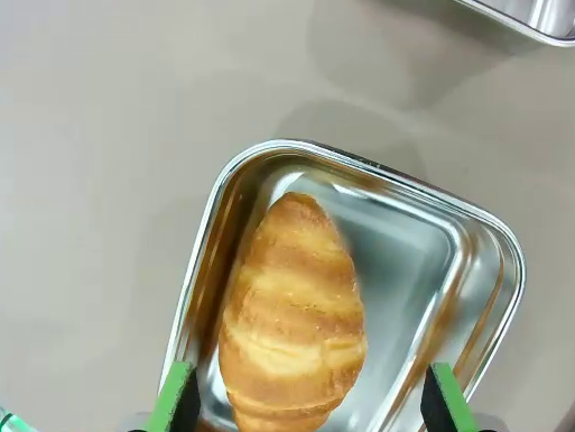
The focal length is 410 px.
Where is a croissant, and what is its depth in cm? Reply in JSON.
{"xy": [293, 322], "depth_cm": 16.7}
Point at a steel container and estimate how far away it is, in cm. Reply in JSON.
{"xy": [487, 255], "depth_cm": 18.0}
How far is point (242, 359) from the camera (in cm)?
16.9
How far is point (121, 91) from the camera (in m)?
0.190
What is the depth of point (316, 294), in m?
0.170
